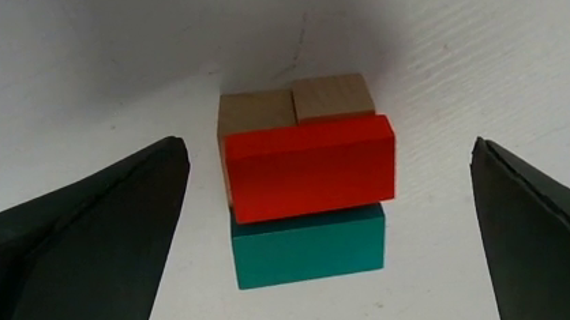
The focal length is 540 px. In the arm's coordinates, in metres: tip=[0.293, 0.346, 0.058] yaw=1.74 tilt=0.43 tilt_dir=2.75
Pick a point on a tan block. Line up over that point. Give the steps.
Tan block: pixel (327, 97)
Going straight down, the gripper lands at: (317, 118)
Error right in the picture ≈ 0.005 m
Error up in the picture ≈ 0.000 m
Picture right, in the arm's axes = (cos(yaw), sin(yaw)) = (cos(1.74), sin(1.74)) = (-0.168, 0.986)
Picture up, in the arm's axes = (-sin(yaw), cos(yaw)) = (-0.986, -0.168)
Move = error right × picture right + error up × picture up = 0.005 × (-0.168, 0.986) + 0.000 × (-0.986, -0.168) = (-0.001, 0.005) m
New position = tip + move = (0.293, 0.346) + (-0.001, 0.005) = (0.292, 0.351) m
Length of the move = √((-0.001)² + 0.005²) = 0.005 m
Already lined up (within 0.02 m)? 0.005 < 0.02, so yes
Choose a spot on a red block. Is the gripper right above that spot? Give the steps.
Red block: pixel (327, 165)
Going straight down, the gripper lands at: (317, 118)
Error right in the picture ≈ 0.000 m
Error up in the picture ≈ -0.010 m
Picture right, in the arm's axes = (cos(yaw), sin(yaw)) = (cos(1.74), sin(1.74)) = (-0.168, 0.986)
Picture up, in the arm's axes = (-sin(yaw), cos(yaw)) = (-0.986, -0.168)
Move = error right × picture right + error up × picture up = 0.000 × (-0.168, 0.986) + (-0.010) × (-0.986, -0.168) = (0.010, 0.002) m
New position = tip + move = (0.293, 0.346) + (0.010, 0.002) = (0.303, 0.348) m
Length of the move = √(0.010² + 0.002²) = 0.010 m
Lined up (within 0.02 m)? 0.010 < 0.02, so yes
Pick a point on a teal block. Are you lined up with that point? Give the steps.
Teal block: pixel (340, 243)
Going straight down, the gripper lands at: (317, 118)
Error right in the picture ≈ 0.004 m
Error up in the picture ≈ -0.041 m
Picture right, in the arm's axes = (cos(yaw), sin(yaw)) = (cos(1.74), sin(1.74)) = (-0.168, 0.986)
Picture up, in the arm's axes = (-sin(yaw), cos(yaw)) = (-0.986, -0.168)
Move = error right × picture right + error up × picture up = 0.004 × (-0.168, 0.986) + (-0.041) × (-0.986, -0.168) = (0.040, 0.011) m
New position = tip + move = (0.293, 0.346) + (0.040, 0.011) = (0.333, 0.357) m
Length of the move = √(0.040² + 0.011²) = 0.041 m
Lined up (within 0.02 m)? 0.041 ≥ 0.02, so no
